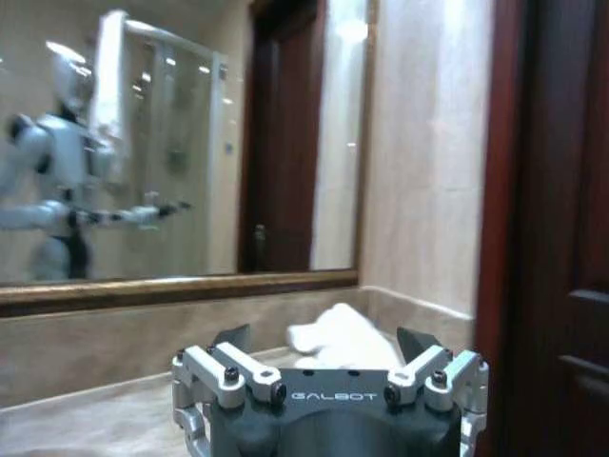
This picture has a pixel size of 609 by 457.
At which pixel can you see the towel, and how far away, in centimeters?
(343, 339), 85.3 centimeters

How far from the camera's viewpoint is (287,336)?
36.31 inches

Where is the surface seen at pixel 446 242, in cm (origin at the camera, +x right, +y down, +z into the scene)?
(43.0, 2.7, 97.2)

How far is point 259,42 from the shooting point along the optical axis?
76.30 inches

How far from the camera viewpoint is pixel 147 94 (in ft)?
7.865

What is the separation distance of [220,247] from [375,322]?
137.1 centimetres

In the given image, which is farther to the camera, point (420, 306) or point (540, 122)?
point (420, 306)

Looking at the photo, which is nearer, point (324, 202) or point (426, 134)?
point (426, 134)

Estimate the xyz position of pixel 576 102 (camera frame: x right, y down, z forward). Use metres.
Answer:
(0.682, -0.245, 0.796)

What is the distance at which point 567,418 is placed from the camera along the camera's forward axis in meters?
0.796

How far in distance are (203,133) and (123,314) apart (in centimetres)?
185.1

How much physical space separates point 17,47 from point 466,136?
2.395 metres

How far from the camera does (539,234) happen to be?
0.846 metres

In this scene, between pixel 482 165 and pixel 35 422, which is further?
pixel 482 165

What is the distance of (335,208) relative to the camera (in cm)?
135.0

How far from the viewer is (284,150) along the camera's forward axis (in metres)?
1.694

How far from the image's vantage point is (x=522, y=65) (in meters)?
0.817

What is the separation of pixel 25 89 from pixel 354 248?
2010mm
